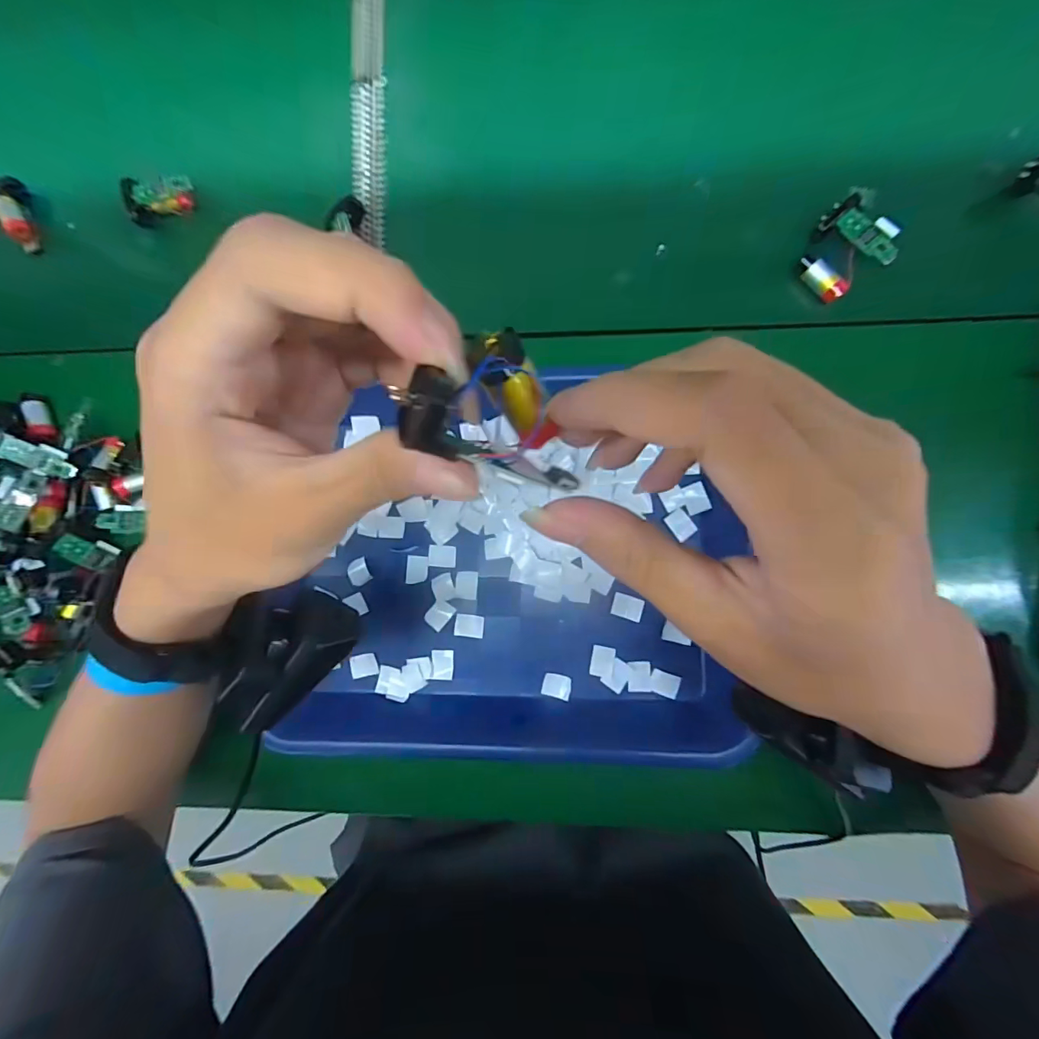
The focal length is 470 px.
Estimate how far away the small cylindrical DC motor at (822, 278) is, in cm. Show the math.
Opposite edges: (800, 261), (844, 296)
Physical size: about 3.9 cm
Size in pixels = sqrt((844 - 800)^2 + (296 - 261)^2) = 56 px
Distance from the camera = focal length * physical size / size in pixels = 470 * 3.9 / 56 = 32.7 cm
